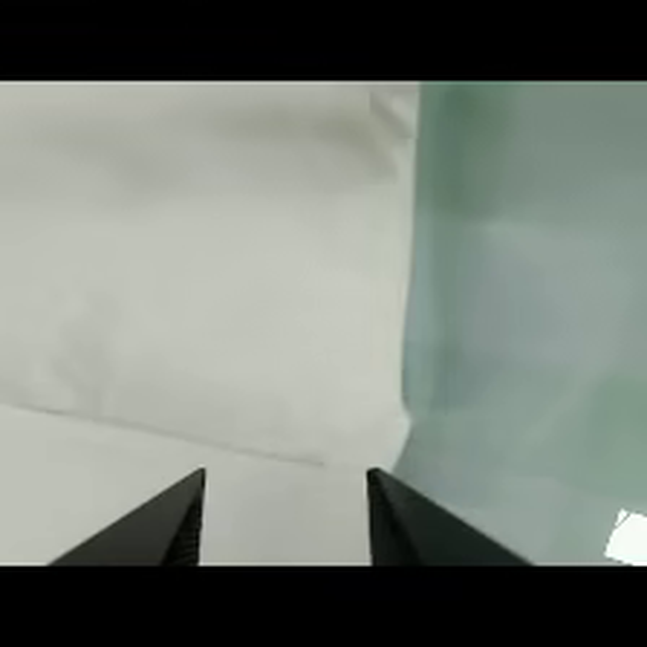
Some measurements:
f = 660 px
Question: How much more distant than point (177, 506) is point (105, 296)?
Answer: Approximately 0.072 m.

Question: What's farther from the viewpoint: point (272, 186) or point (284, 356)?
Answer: Point (284, 356).

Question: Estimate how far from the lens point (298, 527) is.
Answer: Approximately 0.265 m.

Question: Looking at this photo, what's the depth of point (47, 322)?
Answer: Approximately 0.256 m.

